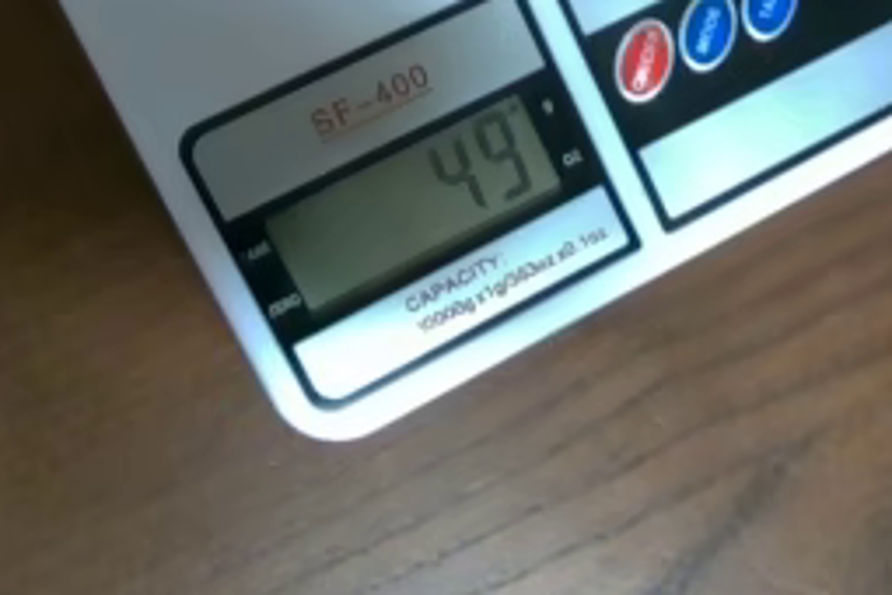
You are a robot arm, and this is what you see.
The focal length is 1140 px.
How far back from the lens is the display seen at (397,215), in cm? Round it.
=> The display seen at (397,215) lies at roughly 20 cm from the camera.
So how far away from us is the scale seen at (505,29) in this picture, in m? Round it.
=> The scale seen at (505,29) sits 0.21 m from the camera.
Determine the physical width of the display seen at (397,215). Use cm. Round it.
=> To grasp the display seen at (397,215), the gripper must open about 2 cm.
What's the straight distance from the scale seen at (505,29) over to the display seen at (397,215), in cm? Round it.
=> The distance separating the scale seen at (505,29) and the display seen at (397,215) is roughly 4 cm.
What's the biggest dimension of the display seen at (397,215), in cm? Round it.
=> The longest measurement of the display seen at (397,215) is around 5 cm.
